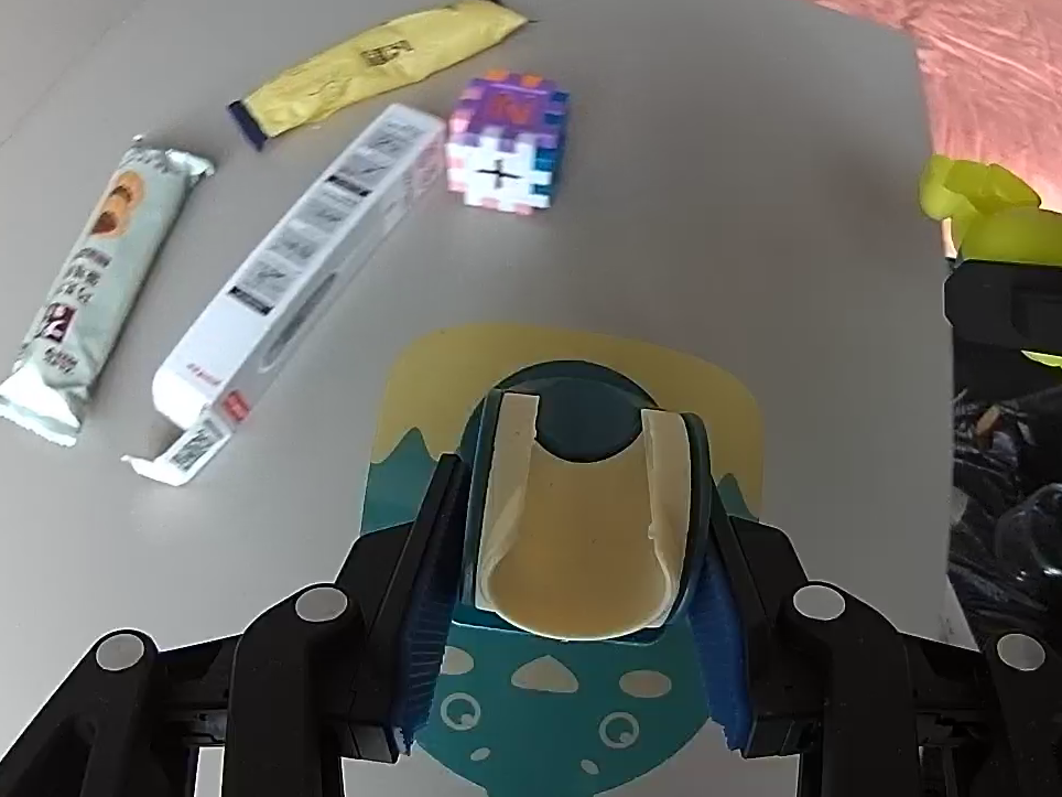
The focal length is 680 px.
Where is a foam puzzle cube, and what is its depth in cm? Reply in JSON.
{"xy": [508, 158], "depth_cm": 24.4}
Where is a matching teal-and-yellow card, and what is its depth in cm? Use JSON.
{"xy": [549, 724], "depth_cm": 11.6}
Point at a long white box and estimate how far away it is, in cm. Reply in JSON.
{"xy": [307, 273], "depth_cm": 21.5}
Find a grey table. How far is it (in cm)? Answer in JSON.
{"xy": [682, 86], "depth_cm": 31.9}
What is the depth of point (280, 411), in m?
0.22
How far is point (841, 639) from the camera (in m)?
0.07
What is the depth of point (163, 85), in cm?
30.2
